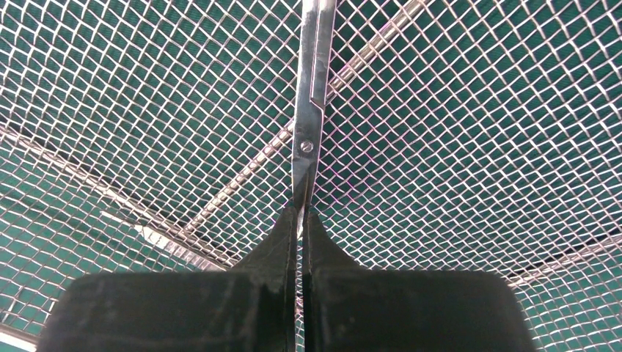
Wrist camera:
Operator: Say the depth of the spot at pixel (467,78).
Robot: 109 millimetres
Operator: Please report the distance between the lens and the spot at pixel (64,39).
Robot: 112 millimetres
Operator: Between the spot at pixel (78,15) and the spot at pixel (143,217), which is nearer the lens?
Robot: The spot at pixel (78,15)
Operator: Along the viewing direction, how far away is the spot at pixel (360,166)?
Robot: 135 millimetres
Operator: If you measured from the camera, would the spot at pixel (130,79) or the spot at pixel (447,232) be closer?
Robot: The spot at pixel (130,79)
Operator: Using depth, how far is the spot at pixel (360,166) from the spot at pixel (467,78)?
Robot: 51 millimetres
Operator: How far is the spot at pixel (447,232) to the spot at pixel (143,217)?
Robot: 153 millimetres
